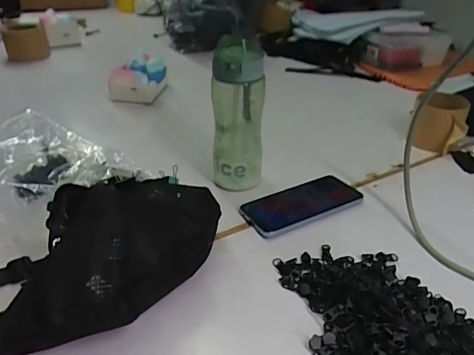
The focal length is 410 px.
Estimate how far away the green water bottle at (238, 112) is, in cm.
56.1
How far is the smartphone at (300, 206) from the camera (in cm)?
55.4
